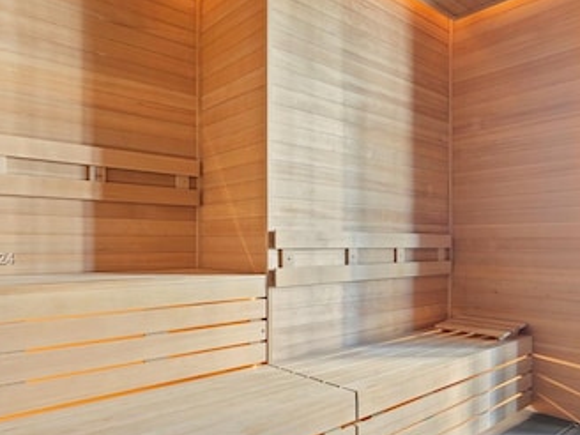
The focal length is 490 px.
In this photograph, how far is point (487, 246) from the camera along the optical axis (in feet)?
10.7

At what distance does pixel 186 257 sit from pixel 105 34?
1287mm

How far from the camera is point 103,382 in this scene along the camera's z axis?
1942mm

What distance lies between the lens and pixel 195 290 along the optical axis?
222 cm

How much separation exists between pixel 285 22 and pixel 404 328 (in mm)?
1971

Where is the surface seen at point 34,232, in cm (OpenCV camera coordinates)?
(-124, 9, 261)

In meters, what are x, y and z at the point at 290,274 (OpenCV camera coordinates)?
(0.02, 0.31, 2.55)

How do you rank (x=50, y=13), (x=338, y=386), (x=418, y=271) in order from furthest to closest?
(x=418, y=271) > (x=50, y=13) > (x=338, y=386)

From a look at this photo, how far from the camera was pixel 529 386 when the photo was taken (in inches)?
116

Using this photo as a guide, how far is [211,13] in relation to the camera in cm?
310

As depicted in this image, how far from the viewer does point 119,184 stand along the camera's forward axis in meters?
2.85

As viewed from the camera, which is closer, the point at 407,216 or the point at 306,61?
the point at 306,61

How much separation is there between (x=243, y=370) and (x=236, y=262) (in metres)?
0.61

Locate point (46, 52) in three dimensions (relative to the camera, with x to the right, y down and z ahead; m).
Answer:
(-1.19, -0.81, 2.72)

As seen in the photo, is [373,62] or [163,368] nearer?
[163,368]

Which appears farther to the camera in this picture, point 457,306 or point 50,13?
point 457,306

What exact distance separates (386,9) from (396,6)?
4.9 inches

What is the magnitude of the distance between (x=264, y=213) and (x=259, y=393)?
36.8 inches

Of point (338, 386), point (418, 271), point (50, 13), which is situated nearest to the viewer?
point (338, 386)

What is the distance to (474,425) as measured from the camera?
8.18ft

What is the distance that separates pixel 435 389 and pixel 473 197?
1.58 meters

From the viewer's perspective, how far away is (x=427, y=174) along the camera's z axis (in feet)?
11.2

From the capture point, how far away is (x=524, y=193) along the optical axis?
121 inches
